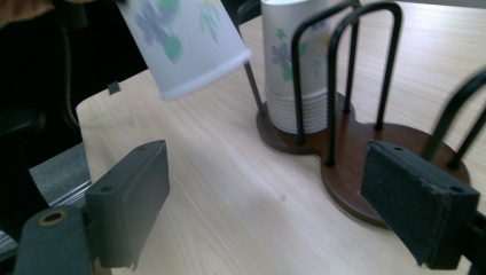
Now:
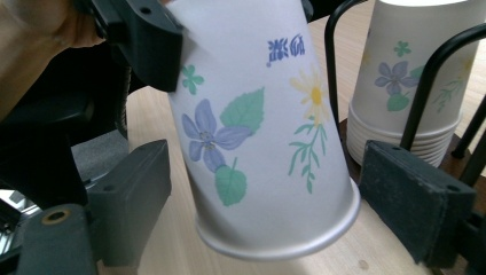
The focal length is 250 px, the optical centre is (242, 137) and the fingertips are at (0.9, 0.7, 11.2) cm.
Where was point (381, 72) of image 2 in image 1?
[273, 53]
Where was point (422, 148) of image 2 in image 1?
[313, 106]
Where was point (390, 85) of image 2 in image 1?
[281, 61]
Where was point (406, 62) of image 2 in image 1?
[285, 43]
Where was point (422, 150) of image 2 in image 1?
[314, 108]
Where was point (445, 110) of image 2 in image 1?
[320, 76]
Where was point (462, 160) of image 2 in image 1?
[349, 115]
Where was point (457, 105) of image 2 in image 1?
[329, 72]
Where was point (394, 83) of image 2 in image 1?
[283, 59]
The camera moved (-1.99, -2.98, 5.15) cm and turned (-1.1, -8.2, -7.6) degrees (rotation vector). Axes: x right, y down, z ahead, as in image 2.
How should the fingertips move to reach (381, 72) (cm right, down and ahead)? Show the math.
In image 1: (273, 53)
Lens distortion: small
Without the rotation = (273, 53) rotated by (1.1, 8.2, 7.6) degrees = (322, 52)
Parallax in x = 322 - 381 = -59 px
Pixels from centre = 322 - 242 = 80 px
Depth = (focal length × move right - pixels from centre × move ahead) / parallax = (250 × (-1.99) - 80 × 5.15) / (-59) = (-497.5 - 412) / (-59) = -909.5 / (-59) = 15.4 cm
Right of the camera = (x - centre x) × depth / focal length = (381 - 242) × 15.4 / 250 = 8.6 cm
Down from the camera = (y - centre y) × depth / focal length = (72 - 137) × 15.4 / 250 = -4.0 cm
Offset = (right, down, depth) - fingertips = (8.6, -4.0, 15.4) - (0.9, 0.7, 11.2) = (7.7, -4.7, 4.2) cm
Between the fingers? no
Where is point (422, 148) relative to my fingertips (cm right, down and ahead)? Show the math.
In image 1: (313, 106)
Lens distortion: small
Without the rotation = (313, 106) rotated by (1.1, 8.2, 7.6) degrees = (358, 112)
Parallax in x = 358 - 422 = -64 px
Pixels from centre = 358 - 242 = 116 px
Depth = (focal length × move right - pixels from centre × move ahead) / parallax = (250 × (-1.99) - 116 × 5.15) / (-64) = (-497.5 - 597.4) / (-64) = -1094.9 / (-64) = 17.1 cm
Right of the camera = (x - centre x) × depth / focal length = (422 - 242) × 17.1 / 250 = 12.3 cm
Down from the camera = (y - centre y) × depth / focal length = (148 - 137) × 17.1 / 250 = 0.8 cm
Offset = (right, down, depth) - fingertips = (12.3, 0.8, 17.1) - (0.9, 0.7, 11.2) = (11.4, 0.1, 5.9) cm
Between the fingers? no
